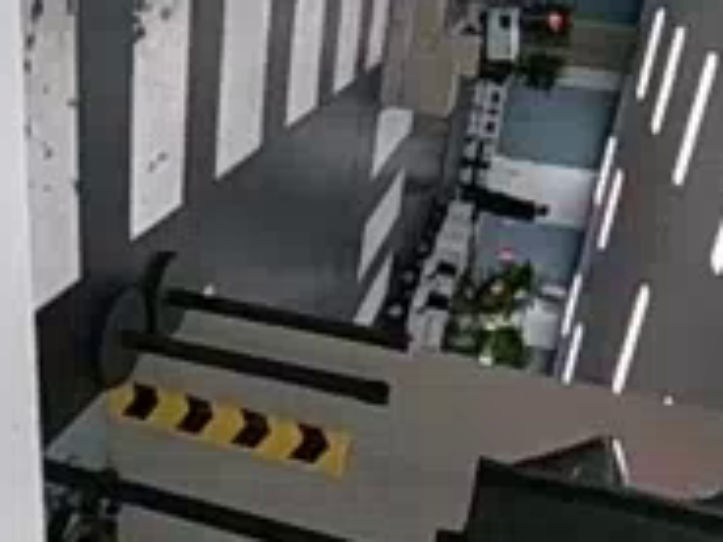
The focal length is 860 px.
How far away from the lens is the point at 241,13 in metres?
3.255

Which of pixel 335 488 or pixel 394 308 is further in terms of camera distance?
pixel 394 308

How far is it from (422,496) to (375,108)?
171.69 inches

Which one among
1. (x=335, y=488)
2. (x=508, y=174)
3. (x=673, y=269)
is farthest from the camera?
(x=508, y=174)

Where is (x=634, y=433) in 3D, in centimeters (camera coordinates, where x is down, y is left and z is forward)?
(54.7, -90.0, 293.0)

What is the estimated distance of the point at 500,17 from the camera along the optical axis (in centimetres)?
1337.3

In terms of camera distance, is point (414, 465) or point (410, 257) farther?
point (410, 257)

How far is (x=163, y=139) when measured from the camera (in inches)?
108.77

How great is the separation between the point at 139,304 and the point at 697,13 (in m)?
8.569

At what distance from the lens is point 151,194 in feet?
9.026

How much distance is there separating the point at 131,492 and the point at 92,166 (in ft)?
3.123

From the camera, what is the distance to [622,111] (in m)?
13.668

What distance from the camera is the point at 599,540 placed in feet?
5.726

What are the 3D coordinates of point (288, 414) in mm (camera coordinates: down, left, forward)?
(466, 241, 2745)

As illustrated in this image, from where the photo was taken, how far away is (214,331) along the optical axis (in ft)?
10.922

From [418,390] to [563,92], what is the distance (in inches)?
488.48

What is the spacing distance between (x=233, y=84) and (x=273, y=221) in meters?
1.103

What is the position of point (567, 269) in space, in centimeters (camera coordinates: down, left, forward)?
(-2.5, -353.8, 1528.9)

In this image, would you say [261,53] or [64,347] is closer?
[64,347]

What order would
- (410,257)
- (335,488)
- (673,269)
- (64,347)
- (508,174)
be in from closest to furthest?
(64,347) → (335,488) → (673,269) → (410,257) → (508,174)

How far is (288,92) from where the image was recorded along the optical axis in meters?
4.118

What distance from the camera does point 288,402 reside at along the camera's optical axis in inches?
110.18

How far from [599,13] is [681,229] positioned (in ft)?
23.846
